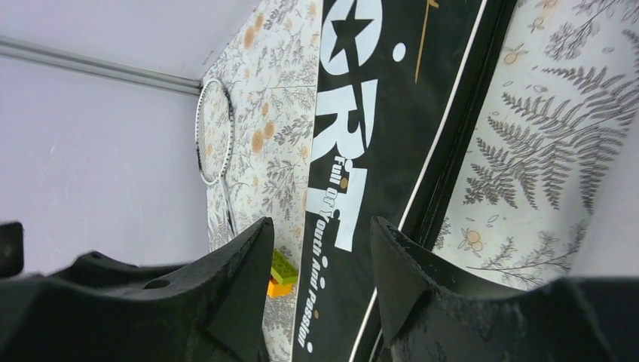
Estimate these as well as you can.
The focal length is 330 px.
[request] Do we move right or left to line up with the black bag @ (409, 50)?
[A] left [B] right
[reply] [B]
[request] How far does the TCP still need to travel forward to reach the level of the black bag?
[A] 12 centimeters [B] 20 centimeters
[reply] [B]
